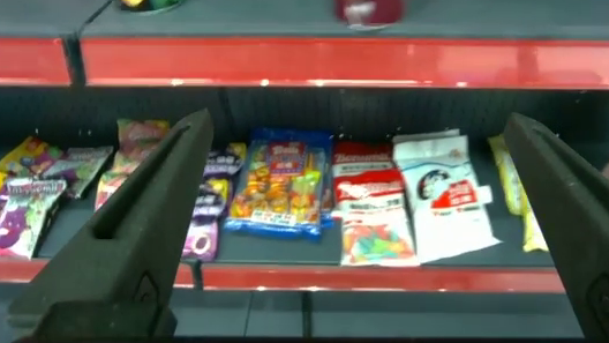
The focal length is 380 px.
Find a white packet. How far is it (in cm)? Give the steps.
Location: (446, 198)
Edges: (434, 139), (461, 253)
Apparent span = √((461 - 434)² + (253 - 139)²) = 117 px
Physical span ≈ 21.3 cm
Distance from the camera = focal length · physical span / apparent span = 380 · 21.3 / 117 = 69.2 cm
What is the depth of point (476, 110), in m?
0.753
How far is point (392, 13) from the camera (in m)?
0.307
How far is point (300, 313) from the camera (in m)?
0.949
